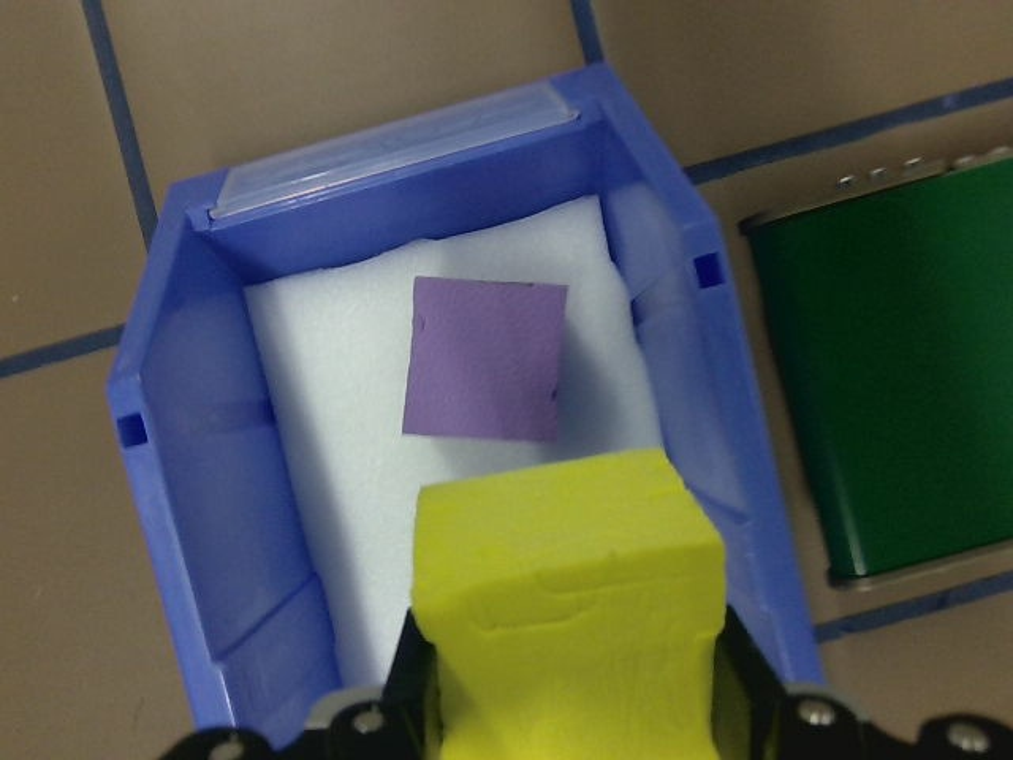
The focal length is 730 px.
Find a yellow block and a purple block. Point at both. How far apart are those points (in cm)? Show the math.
Yellow block: at (570, 608), depth ≈ 13.3 cm
Purple block: at (486, 358), depth ≈ 30.6 cm
Offset in the image plane ≈ 5.5 cm
Depth offset = 30.6 − 13.3 = 17.3 cm
Total distance = √(offset in the image plane² + depth offset²) = √(5.5² + 17.3²) = 18.2 cm
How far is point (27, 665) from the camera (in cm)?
39.4
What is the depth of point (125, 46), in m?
0.398
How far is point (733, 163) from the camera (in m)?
0.395
